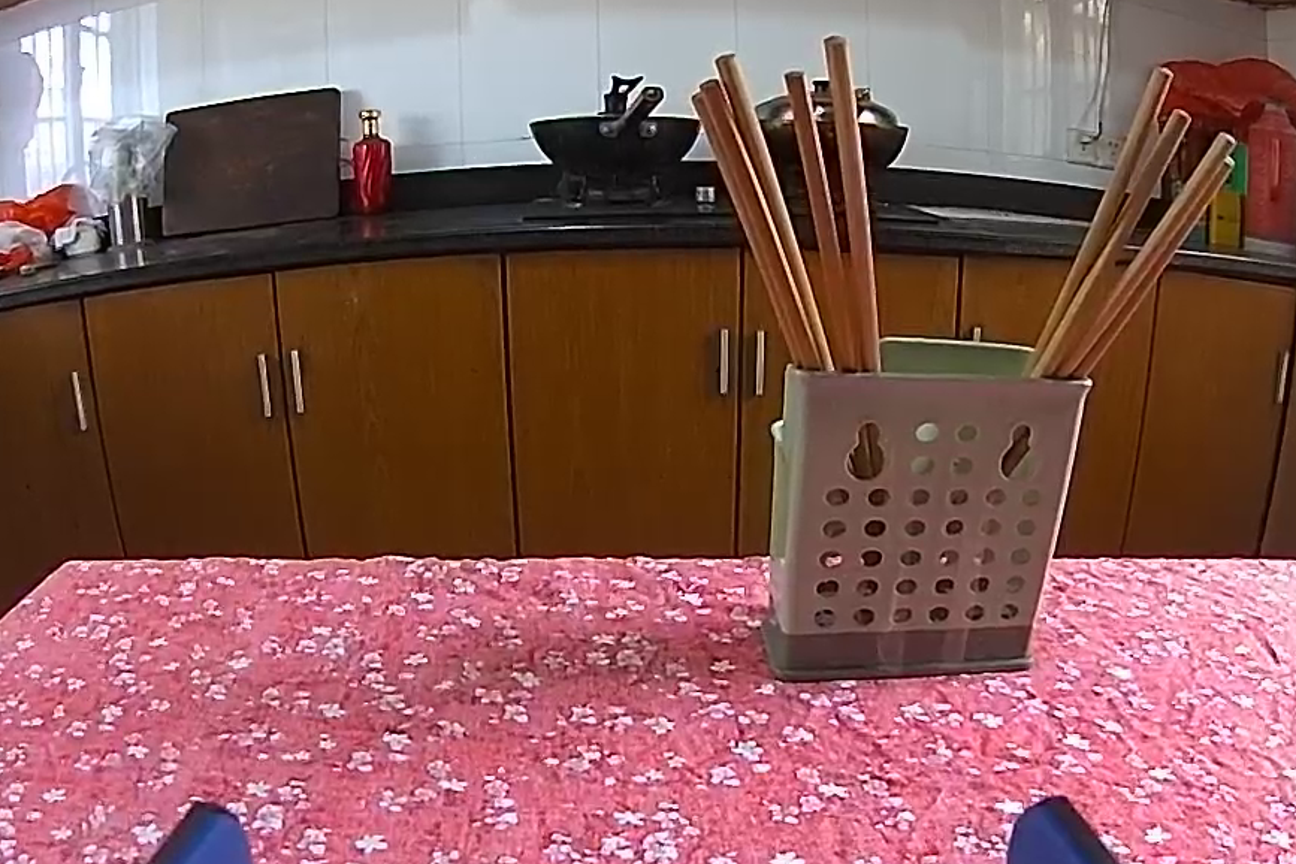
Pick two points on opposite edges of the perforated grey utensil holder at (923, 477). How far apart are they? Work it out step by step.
Actual size ≈ 15.3 cm
Edge pixels: (919, 674), (934, 340)
Size in pixels = sqrt((934 - 919)^2 + (674 - 340)^2) = 334 px
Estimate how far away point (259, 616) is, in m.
0.459
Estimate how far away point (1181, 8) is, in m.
1.685
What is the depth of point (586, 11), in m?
1.694
